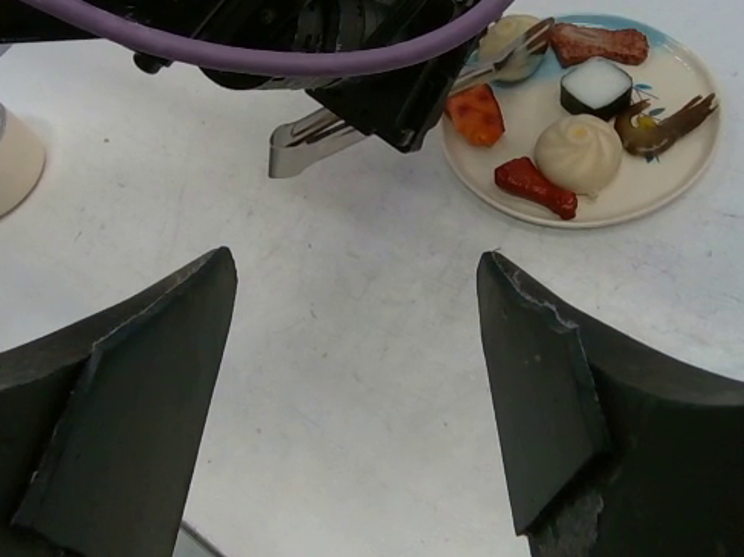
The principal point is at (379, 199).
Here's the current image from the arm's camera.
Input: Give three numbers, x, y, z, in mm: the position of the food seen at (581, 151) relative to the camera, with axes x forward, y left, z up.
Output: (407, -137, 33)
